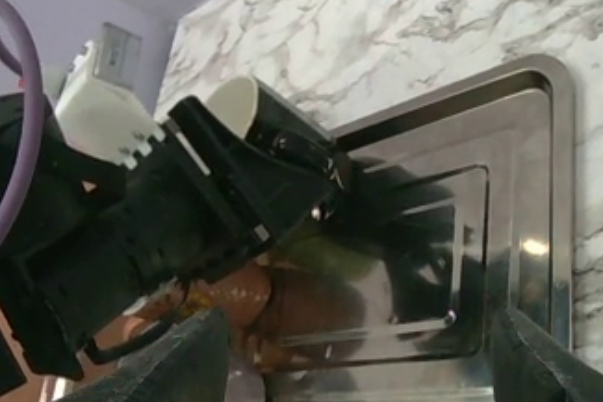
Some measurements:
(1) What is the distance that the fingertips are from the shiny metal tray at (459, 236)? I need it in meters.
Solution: Something like 0.336 m.
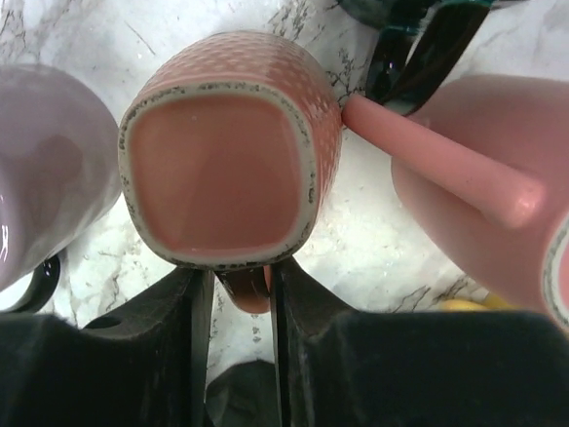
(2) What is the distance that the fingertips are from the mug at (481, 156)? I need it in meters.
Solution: Something like 0.086 m.
